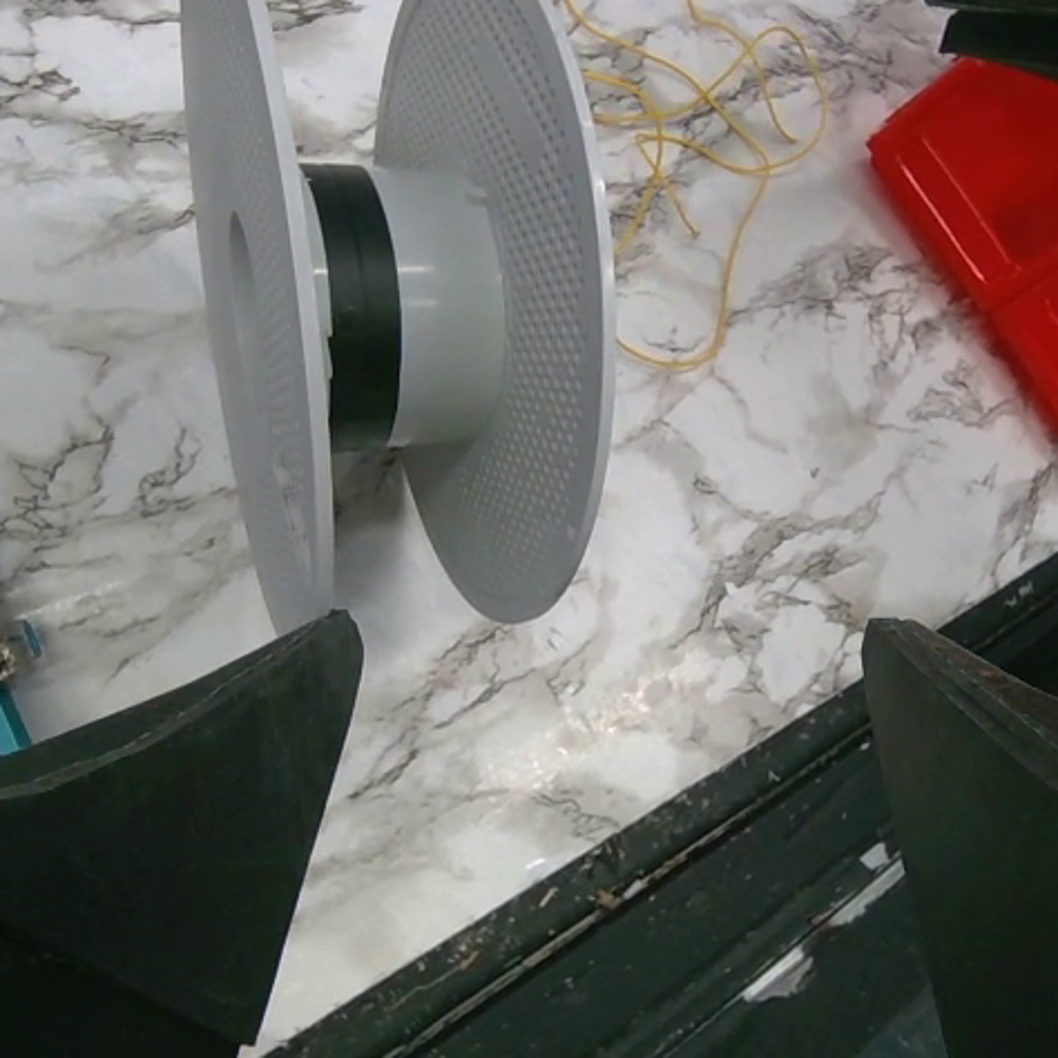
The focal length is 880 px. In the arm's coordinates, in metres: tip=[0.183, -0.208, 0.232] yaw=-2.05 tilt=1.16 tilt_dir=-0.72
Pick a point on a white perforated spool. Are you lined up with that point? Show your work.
White perforated spool: pixel (481, 99)
Going straight down, the gripper lands at: (370, 692)
Error right in the picture ≈ -0.010 m, after correcting for the viewing angle (in raw pixels, the point is right of the landing spot)
Error up in the picture ≈ 0.150 m
Picture right, in the arm's axes = (cos(yaw), sin(yaw)) = (cos(-2.05), sin(-2.05)) = (-0.461, -0.887)
Picture up, in the arm's axes = (-sin(yaw), cos(yaw)) = (0.887, -0.461)
Move = error right × picture right + error up × picture up = -0.010 × (-0.461, -0.887) + 0.150 × (0.887, -0.461) = (0.138, -0.060) m
New position = tip + move = (0.183, -0.208) + (0.138, -0.060) = (0.321, -0.268) m
Length of the move = √(0.138² + (-0.060)²) = 0.150 m
Lined up (within 0.02 m)? 0.150 ≥ 0.02, so no
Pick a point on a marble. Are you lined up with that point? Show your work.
Marble: pixel (858, 467)
Going straight down, the gripper lands at: (370, 692)
Error right in the picture ≈ 0.249 m
Error up in the picture ≈ 0.125 m
Picture right, in the arm's axes = (cos(yaw), sin(yaw)) = (cos(-2.05), sin(-2.05)) = (-0.461, -0.887)
Picture up, in the arm's axes = (-sin(yaw), cos(yaw)) = (0.887, -0.461)
Move = error right × picture right + error up × picture up = 0.249 × (-0.461, -0.887) + 0.125 × (0.887, -0.461) = (-0.004, -0.278) m
New position = tip + move = (0.183, -0.208) + (-0.004, -0.278) = (0.179, -0.486) m
Length of the move = √((-0.004)² + (-0.278)²) = 0.278 m
Lined up (within 0.02 m)? 0.278 ≥ 0.02, so no
